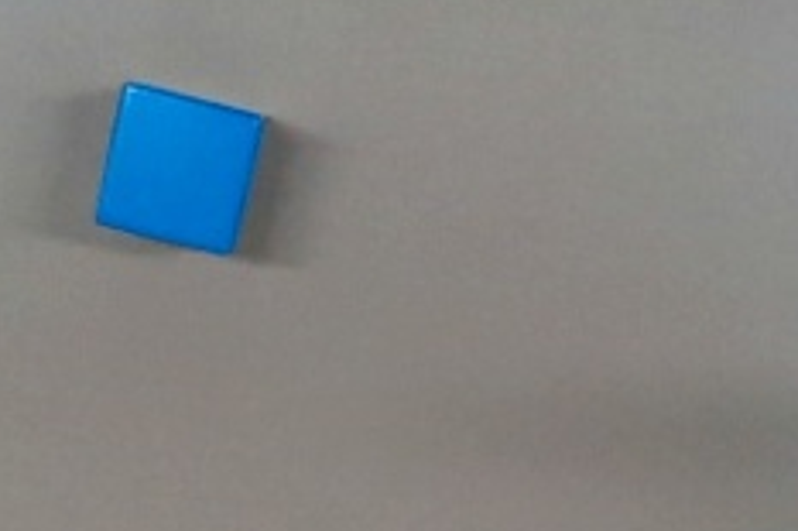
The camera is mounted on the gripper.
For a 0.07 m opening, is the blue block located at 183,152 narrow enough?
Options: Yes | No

Yes

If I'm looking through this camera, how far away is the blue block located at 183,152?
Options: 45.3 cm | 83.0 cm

45.3 cm

